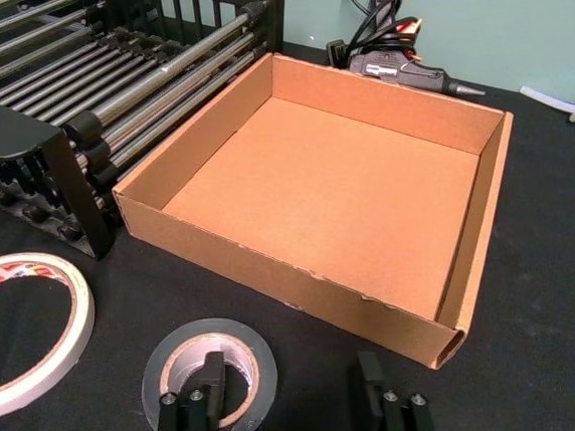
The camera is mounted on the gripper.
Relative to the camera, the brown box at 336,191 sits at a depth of 0.28 meters.
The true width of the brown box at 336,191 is 0.20 meters.
